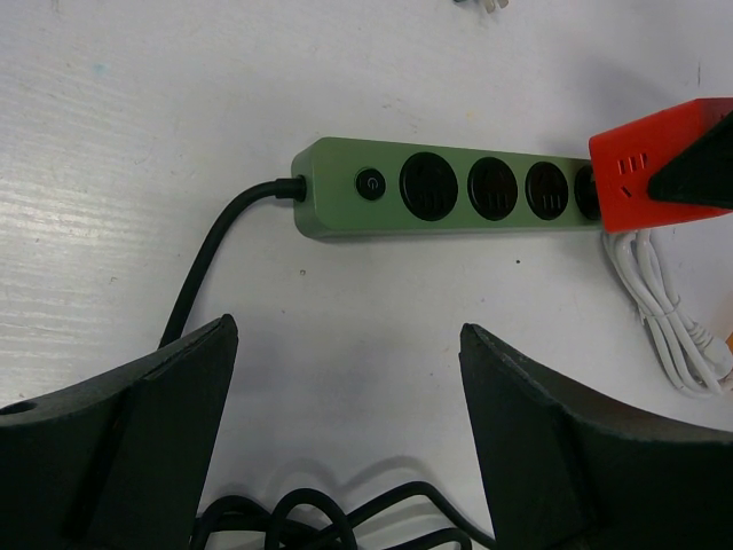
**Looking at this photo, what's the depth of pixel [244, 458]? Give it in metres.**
Roughly 0.220 metres.

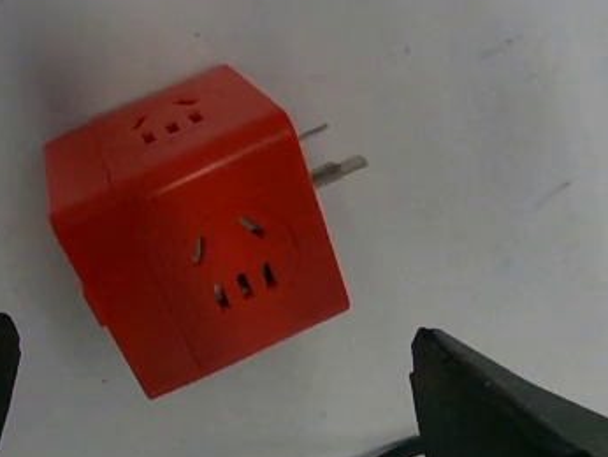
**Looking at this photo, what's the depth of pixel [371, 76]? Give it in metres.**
Roughly 0.222 metres.

